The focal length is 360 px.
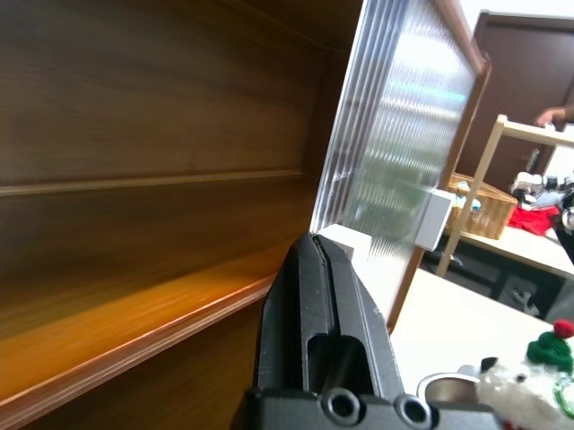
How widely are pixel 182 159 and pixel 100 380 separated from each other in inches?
9.54

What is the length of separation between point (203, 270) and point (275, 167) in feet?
0.940

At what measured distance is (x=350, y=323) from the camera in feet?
0.233

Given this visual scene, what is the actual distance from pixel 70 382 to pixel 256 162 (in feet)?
1.096

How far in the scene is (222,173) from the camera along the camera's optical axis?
37.6 centimetres

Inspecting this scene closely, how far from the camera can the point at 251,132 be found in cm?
39.6

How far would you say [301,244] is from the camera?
10.3 cm

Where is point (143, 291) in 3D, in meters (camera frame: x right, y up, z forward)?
(-0.064, -0.034, 0.157)

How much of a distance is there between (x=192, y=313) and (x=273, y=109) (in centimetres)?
31.4

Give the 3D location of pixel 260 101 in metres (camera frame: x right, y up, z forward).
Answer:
(-0.029, 0.128, 0.390)

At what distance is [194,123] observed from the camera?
1.074 feet

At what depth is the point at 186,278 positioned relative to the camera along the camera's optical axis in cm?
17.2

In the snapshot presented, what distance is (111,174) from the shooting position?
28.1cm

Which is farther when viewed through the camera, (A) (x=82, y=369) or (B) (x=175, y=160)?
(B) (x=175, y=160)

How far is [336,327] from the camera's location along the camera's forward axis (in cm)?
7.1

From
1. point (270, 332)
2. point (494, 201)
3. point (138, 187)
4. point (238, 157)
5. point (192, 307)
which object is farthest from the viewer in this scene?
point (494, 201)

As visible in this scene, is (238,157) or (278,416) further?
(238,157)

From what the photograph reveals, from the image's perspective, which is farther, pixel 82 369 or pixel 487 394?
pixel 487 394

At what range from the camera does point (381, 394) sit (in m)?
0.062

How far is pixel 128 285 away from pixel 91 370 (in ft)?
0.164

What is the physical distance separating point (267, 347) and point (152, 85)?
0.886 feet

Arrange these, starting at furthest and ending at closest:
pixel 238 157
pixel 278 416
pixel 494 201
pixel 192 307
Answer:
pixel 494 201 → pixel 238 157 → pixel 192 307 → pixel 278 416

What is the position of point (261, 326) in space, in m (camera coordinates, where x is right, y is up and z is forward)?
(-0.005, -0.024, 0.075)
